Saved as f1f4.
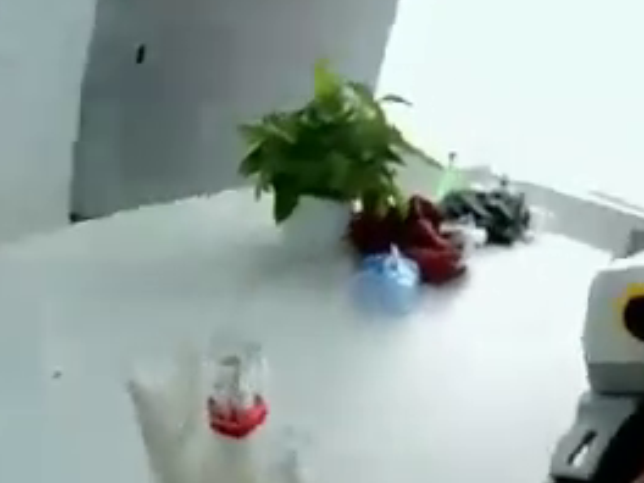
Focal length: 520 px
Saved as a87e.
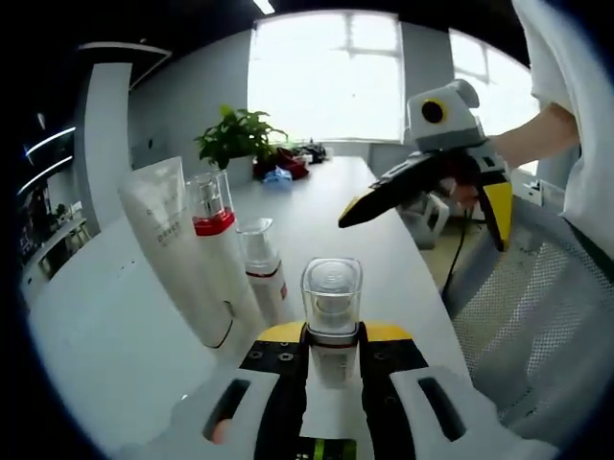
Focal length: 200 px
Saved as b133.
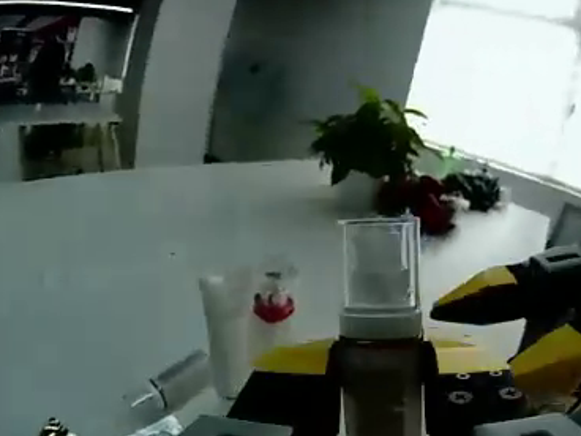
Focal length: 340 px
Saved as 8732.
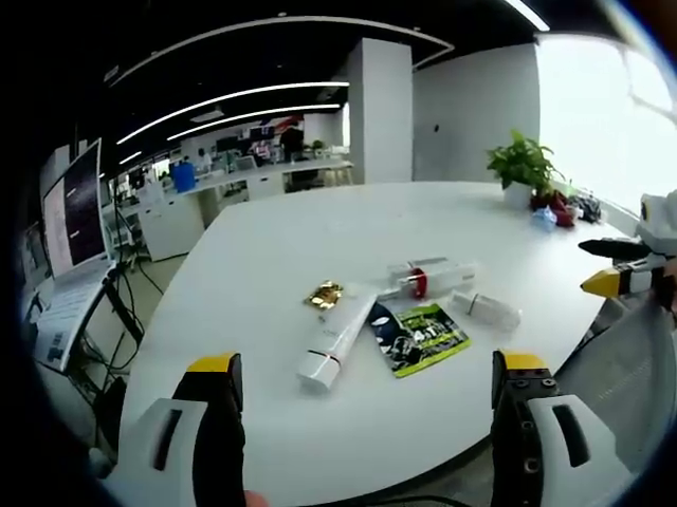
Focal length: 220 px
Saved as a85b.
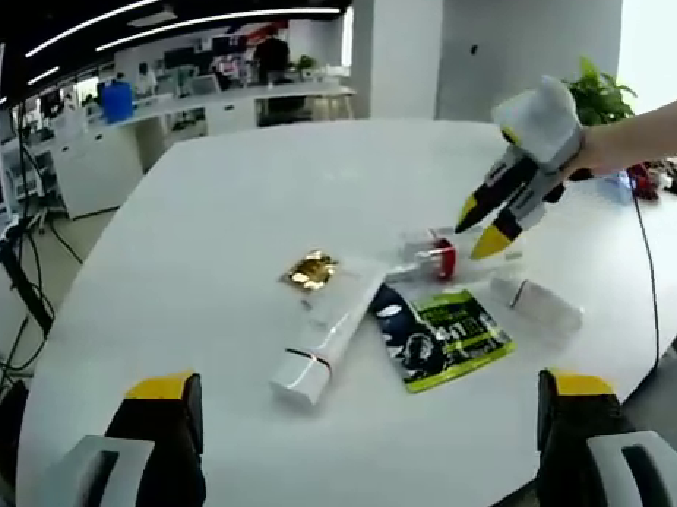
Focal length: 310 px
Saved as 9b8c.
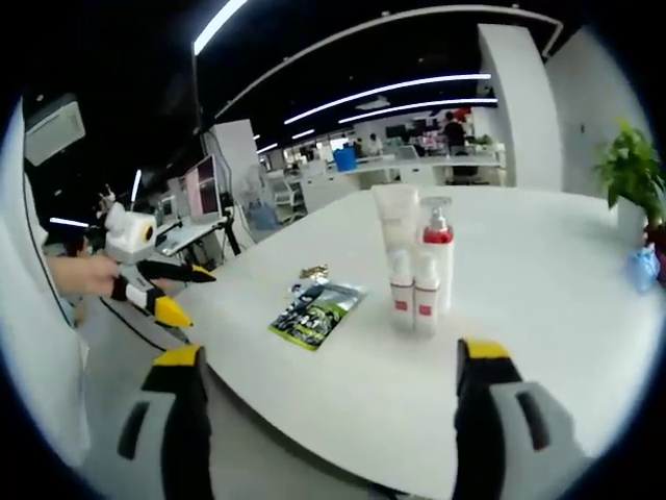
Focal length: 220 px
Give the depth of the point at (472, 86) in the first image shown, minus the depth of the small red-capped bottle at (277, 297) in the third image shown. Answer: 1.94 metres.
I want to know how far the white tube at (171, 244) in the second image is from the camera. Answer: 0.10 metres.
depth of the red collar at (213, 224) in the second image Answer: 0.15 metres.
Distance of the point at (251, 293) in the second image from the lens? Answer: 0.20 metres.
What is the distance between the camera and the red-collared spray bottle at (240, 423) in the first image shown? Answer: 0.31 metres.
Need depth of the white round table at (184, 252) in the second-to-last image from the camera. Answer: 0.41 metres.
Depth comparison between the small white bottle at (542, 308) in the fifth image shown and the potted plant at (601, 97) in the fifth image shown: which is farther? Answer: The potted plant.
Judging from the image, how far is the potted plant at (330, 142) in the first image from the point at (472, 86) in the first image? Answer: 1.51 metres.
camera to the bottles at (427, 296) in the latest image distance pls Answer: 0.23 metres.
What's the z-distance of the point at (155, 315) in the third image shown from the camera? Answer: 0.46 metres.
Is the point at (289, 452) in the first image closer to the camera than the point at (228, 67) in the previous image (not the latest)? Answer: Yes.
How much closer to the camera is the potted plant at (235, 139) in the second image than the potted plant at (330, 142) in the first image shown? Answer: 0.30 metres.
